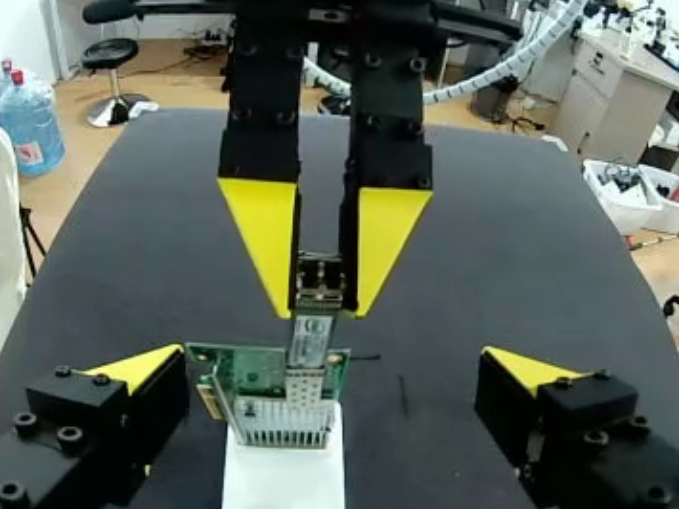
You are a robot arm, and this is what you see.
i need the depth for point (626, 4)
Use cm. Round it.

137 cm

Estimate how far from the lens the module at (316, 289) is. Use cm. Round it.

13 cm

the depth at point (251, 270), in cm? Round it.

36 cm

what is distance of point (555, 4) to the camera
Use cm. Round it.

164 cm

does point (280, 14) exceed 7 cm in distance from the camera
Answer yes or no.

yes

